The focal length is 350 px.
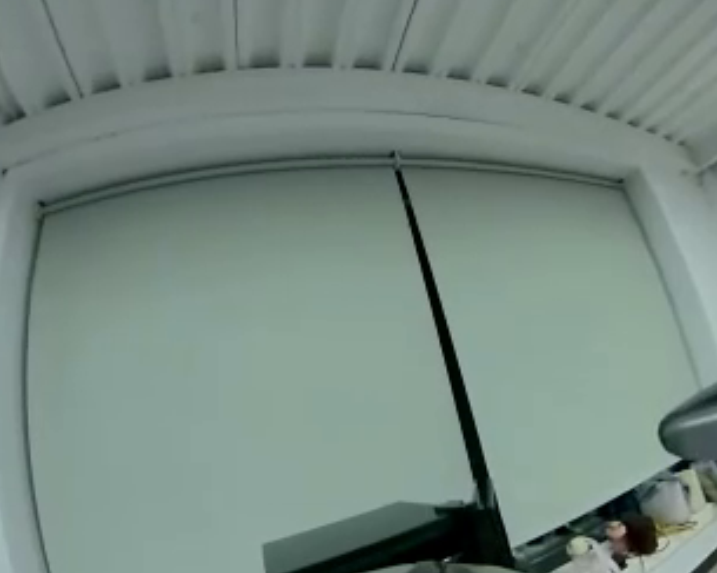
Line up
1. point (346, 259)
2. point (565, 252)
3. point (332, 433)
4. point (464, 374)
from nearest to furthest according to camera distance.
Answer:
point (332, 433) < point (464, 374) < point (346, 259) < point (565, 252)

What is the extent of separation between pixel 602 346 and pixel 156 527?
2276 millimetres

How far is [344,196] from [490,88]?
3.601 ft

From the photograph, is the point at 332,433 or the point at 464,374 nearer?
the point at 332,433

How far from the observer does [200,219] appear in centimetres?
167.9

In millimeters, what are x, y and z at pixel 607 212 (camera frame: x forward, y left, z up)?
(2158, -1677, 613)

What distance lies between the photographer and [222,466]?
1.205m

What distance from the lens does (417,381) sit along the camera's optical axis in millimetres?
1451

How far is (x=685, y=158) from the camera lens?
236.4cm

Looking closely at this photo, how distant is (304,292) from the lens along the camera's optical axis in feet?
5.137

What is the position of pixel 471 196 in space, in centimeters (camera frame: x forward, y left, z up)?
(196.0, -60.5, 52.3)

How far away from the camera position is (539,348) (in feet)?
5.195

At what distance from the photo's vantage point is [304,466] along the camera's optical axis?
1.239 metres

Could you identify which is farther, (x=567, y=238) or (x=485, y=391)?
(x=567, y=238)

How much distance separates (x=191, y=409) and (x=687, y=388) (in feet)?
9.157

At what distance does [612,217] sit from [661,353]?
1016 mm

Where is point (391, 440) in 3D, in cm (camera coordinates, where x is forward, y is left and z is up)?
(132.2, -11.7, -60.8)

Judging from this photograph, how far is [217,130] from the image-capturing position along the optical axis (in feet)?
5.397

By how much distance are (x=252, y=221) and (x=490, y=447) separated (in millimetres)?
1472

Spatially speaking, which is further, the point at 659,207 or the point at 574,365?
the point at 659,207

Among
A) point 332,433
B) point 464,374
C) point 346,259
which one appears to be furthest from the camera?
point 346,259

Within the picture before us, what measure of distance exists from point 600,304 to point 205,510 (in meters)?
2.217

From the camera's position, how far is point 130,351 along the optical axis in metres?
1.367
